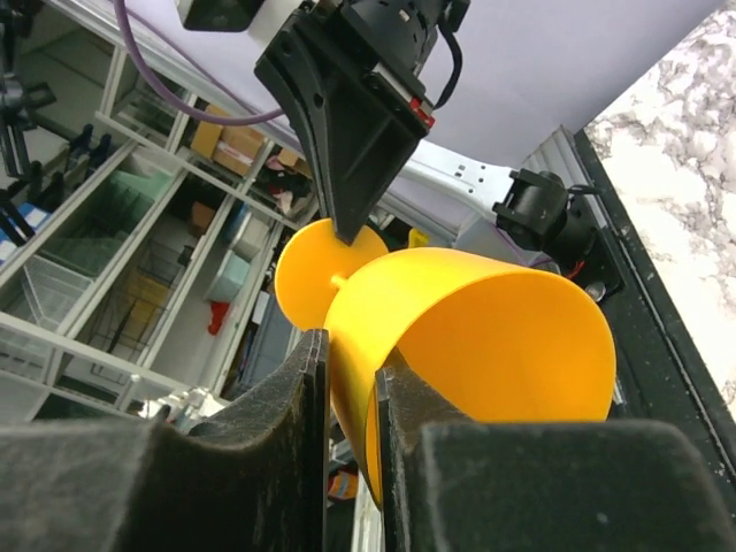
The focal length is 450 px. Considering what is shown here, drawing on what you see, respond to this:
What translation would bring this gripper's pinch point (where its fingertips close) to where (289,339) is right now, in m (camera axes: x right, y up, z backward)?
(-0.434, -0.304, -2.262)

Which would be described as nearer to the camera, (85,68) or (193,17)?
(193,17)

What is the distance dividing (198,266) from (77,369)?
2.346 feet

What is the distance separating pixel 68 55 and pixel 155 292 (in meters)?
1.847

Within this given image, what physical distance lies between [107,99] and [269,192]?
0.936 metres

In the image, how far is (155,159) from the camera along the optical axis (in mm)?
2537

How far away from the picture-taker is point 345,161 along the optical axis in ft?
0.853

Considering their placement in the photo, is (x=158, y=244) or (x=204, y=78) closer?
(x=204, y=78)

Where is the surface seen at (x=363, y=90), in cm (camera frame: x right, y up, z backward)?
(-0.4, 10.8, -25.6)

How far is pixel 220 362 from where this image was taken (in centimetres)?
216.2

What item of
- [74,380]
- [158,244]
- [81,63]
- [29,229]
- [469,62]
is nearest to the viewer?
[469,62]

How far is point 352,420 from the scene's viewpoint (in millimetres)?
119

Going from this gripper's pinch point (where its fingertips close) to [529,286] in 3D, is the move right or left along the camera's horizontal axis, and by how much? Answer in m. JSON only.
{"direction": "right", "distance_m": 0.059}

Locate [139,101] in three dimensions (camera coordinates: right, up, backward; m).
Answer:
(-1.360, 1.042, -2.618)

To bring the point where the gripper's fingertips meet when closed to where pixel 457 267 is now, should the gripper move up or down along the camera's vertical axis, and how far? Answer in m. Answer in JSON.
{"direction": "up", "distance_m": 0.023}

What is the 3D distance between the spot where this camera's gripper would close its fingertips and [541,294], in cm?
6.4

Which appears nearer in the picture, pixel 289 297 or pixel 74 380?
pixel 289 297

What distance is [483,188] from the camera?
0.570 m

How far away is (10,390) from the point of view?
1.985 meters

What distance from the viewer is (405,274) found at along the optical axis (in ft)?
0.461

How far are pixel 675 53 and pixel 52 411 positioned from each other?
261.0cm

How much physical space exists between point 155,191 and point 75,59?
3.897 ft

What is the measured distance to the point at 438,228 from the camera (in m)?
0.951

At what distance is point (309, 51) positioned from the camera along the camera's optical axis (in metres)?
0.242

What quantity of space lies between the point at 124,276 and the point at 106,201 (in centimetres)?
47.6

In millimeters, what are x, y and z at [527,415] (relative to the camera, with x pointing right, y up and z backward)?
(58, -50, -166)

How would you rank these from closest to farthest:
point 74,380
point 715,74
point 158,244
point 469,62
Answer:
point 715,74 < point 469,62 < point 74,380 < point 158,244
